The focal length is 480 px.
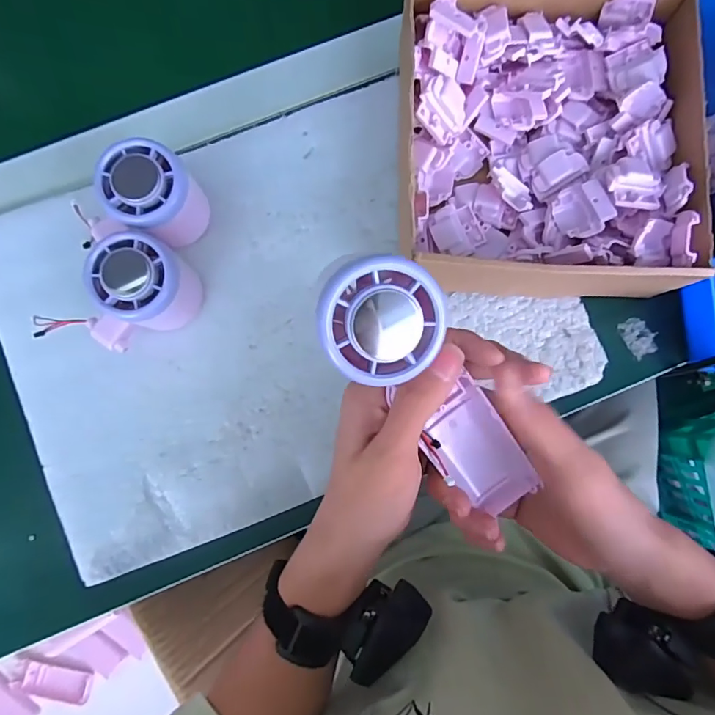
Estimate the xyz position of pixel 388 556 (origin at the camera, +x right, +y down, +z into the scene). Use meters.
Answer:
(0.031, 0.189, 0.446)

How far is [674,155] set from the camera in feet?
1.060

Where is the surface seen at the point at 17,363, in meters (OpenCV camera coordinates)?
(-0.241, 0.005, 0.368)

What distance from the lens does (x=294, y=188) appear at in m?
0.371

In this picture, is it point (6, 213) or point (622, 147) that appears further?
point (6, 213)

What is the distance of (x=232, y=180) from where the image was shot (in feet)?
1.229

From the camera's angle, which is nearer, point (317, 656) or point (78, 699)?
point (317, 656)

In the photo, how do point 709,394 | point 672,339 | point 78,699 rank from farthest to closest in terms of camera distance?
point 78,699 → point 709,394 → point 672,339

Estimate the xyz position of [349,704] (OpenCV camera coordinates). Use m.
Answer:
(-0.005, 0.232, 0.312)

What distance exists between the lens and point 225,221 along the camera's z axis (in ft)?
1.223

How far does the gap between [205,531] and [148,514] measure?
42mm

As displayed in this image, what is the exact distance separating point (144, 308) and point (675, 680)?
390 millimetres

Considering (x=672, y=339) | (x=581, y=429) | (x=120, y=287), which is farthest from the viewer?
(x=581, y=429)

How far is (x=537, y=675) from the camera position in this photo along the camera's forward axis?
0.819ft

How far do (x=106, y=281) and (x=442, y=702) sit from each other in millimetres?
309

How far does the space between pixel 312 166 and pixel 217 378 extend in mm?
174

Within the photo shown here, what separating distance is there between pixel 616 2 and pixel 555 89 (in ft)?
0.238

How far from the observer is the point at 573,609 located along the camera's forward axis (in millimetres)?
309

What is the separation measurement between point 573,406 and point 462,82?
0.247 metres

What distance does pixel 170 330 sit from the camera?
36.1 centimetres

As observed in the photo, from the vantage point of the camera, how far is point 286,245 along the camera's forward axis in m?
0.367

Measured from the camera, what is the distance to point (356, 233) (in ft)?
1.194
